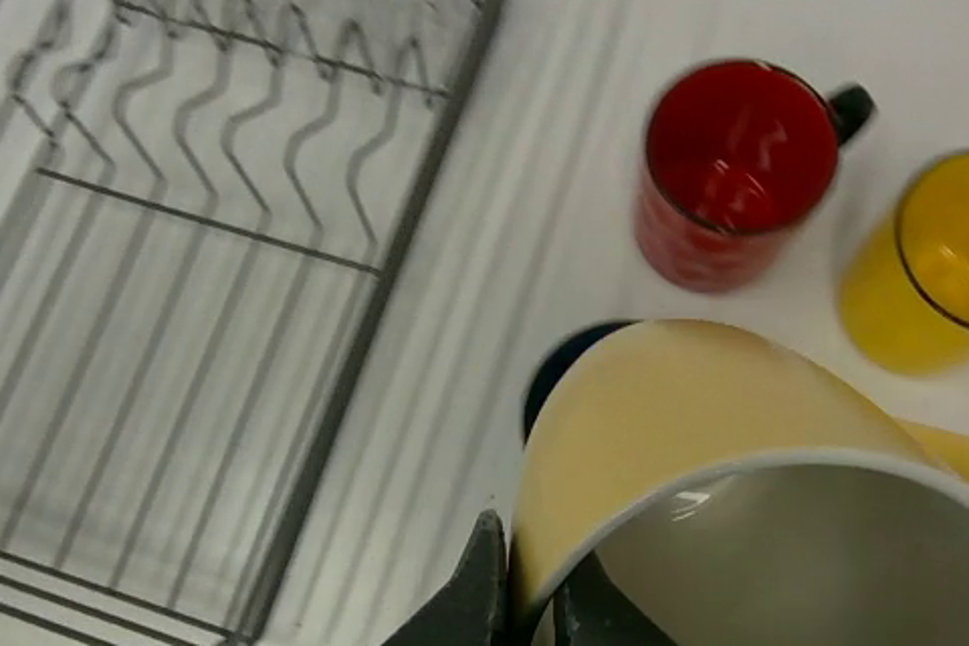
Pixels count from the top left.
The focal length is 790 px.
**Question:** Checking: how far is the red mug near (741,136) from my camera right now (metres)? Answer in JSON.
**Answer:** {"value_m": 0.394}

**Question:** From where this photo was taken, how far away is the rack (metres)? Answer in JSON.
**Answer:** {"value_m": 0.411}

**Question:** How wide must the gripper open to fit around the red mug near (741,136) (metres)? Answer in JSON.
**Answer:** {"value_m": 0.085}

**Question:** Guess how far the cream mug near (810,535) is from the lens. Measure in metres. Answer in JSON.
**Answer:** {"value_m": 0.165}

